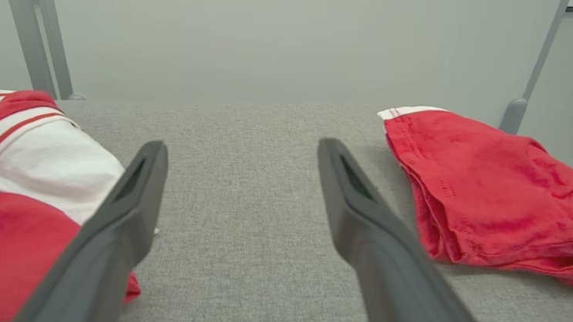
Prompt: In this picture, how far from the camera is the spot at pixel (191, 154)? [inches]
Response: 13.8 inches

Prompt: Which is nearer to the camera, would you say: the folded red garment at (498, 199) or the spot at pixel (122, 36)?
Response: the folded red garment at (498, 199)

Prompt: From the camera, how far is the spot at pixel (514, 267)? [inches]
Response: 11.0 inches

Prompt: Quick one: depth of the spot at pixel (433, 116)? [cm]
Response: 35.9 centimeters

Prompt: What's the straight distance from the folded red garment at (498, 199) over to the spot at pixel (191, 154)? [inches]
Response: 9.6 inches

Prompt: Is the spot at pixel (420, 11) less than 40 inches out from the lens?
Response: yes

